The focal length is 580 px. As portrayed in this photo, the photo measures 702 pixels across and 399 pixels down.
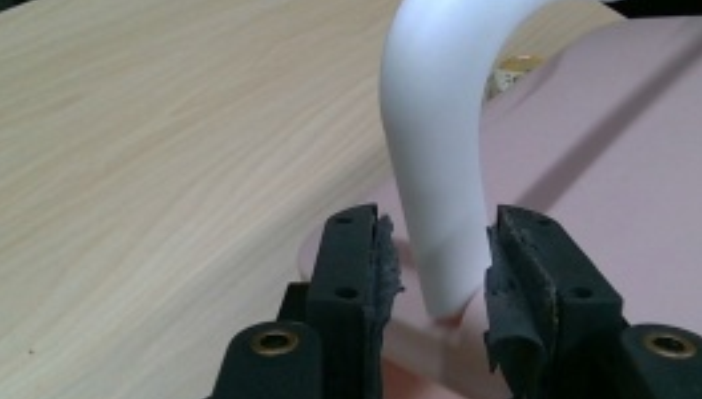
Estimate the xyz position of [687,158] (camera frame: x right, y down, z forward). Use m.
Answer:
(0.107, -0.013, 0.177)

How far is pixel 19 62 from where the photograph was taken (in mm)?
440

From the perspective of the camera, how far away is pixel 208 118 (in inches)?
16.89

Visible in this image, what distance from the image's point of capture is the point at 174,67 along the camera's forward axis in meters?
0.456

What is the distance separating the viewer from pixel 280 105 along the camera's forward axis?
0.445 meters

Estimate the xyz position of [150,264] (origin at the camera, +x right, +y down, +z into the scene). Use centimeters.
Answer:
(-11.9, 3.9, 35.2)

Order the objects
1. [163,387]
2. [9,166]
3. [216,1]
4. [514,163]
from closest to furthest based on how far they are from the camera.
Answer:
1. [514,163]
2. [163,387]
3. [9,166]
4. [216,1]

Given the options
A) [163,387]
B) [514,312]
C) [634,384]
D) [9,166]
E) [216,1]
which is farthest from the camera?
[216,1]

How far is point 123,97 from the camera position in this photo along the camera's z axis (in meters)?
0.432

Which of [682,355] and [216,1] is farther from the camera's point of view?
[216,1]

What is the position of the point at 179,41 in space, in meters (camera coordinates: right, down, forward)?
(-0.135, -0.125, 0.474)

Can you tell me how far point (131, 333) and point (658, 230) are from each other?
0.275 m

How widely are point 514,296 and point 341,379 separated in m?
0.031

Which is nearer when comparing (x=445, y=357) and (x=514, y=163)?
(x=445, y=357)

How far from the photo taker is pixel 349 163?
419 millimetres

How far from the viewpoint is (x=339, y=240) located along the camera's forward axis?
3.74 inches

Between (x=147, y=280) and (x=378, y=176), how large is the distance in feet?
0.553

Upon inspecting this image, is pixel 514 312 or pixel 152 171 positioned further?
pixel 152 171

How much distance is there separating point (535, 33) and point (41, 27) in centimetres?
41.9

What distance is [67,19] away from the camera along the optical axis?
1.554ft

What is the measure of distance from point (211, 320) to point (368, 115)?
20.0 centimetres

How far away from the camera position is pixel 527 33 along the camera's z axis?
0.536 metres

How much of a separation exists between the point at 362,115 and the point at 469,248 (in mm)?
354
